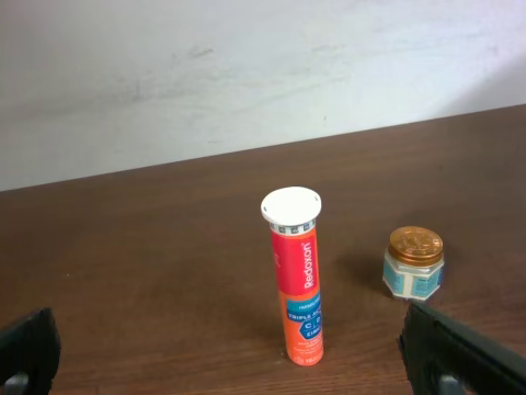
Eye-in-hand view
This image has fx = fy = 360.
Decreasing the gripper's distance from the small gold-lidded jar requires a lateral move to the right.
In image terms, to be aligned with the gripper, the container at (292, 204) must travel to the left.
